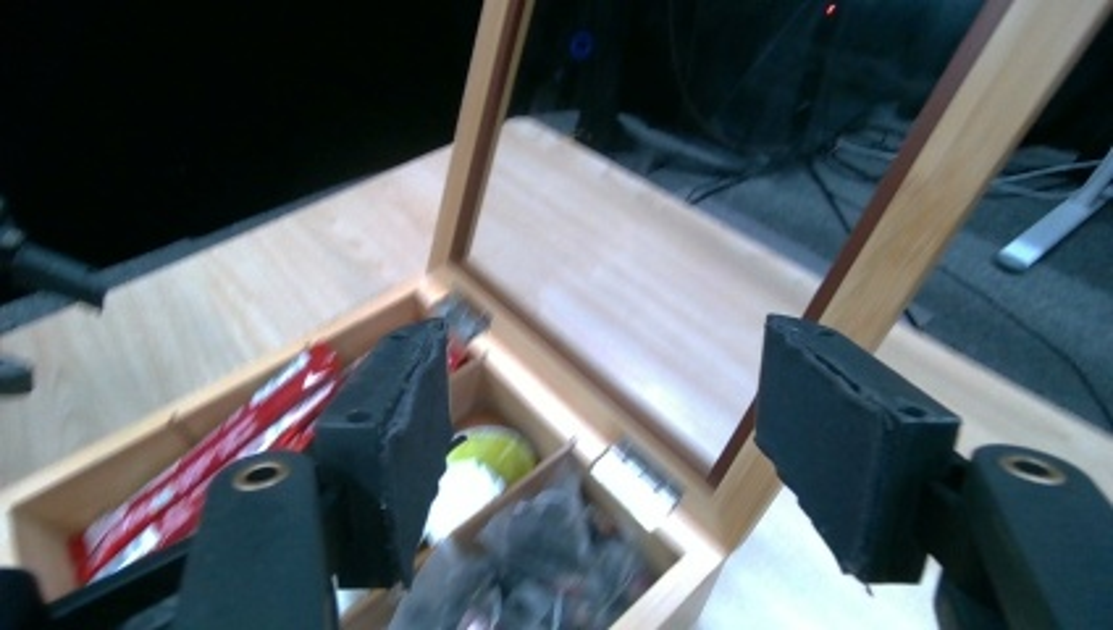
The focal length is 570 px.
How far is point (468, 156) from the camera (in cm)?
30.2
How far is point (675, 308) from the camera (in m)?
0.251
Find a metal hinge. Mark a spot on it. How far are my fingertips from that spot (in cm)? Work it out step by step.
Where the fingertips would meet: pixel (600, 348), depth ≈ 11.2 cm
Metal hinge: pixel (647, 492), depth ≈ 24.4 cm
Ahead = object depth - fingertip depth = 24.4 - 11.2 = 13.2 cm
Right of the fingertips ≈ 3.0 cm
Down from the fingertips ≈ 6.9 cm
Distance = sqrt(ahead^2 + right^2 + down^2) = sqrt(13.2^2 + 3.0^2 + 6.9^2) = 15.2 cm
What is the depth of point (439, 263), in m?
0.336
